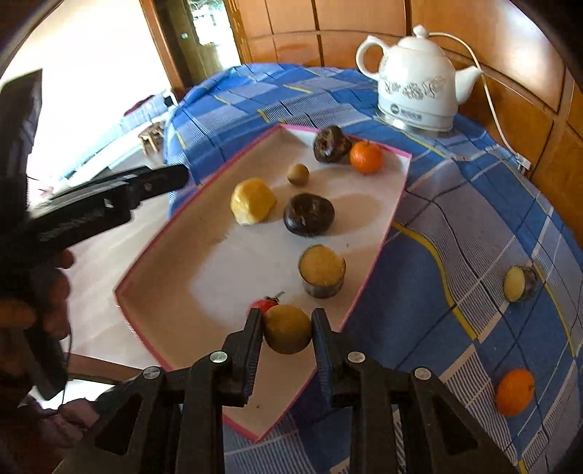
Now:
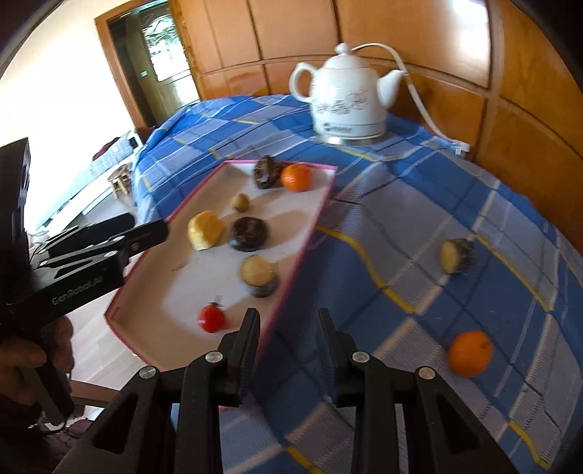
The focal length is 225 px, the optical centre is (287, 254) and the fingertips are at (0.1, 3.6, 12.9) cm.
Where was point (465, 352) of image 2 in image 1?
[511, 391]
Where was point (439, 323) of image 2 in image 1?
[494, 354]
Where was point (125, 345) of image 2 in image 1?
[135, 330]
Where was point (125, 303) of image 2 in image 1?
[141, 277]
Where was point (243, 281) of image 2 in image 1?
[301, 274]
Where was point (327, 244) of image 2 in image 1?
[401, 243]
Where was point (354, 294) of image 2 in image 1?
[428, 310]
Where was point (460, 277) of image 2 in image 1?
[518, 307]
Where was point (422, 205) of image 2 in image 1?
[490, 218]
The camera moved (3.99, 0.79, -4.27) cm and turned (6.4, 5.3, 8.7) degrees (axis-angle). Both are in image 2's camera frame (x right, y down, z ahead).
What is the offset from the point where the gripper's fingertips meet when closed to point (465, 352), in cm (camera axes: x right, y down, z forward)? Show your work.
Match in image 1: (511, 391)
Lens distortion: too large to triangulate
Depth ~ 12.5 cm
Right of the camera ~ 14.4 cm
Down from the camera ~ 7.9 cm
Offset = (right, down, depth) - fingertips = (14.4, 7.9, 12.5) - (0.1, 3.6, 12.9) = (14.3, 4.3, -0.4) cm
Between the fingers? no
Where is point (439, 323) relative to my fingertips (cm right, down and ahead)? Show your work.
Match in image 1: (494, 354)
Lens distortion: too large to triangulate
Depth ~ 16.8 cm
Right of the camera ~ 14.3 cm
Down from the camera ~ 6.5 cm
Offset = (right, down, depth) - fingertips = (14.3, 6.5, 16.8) - (0.1, 3.6, 12.9) = (14.2, 2.9, 3.9) cm
Between the fingers? no
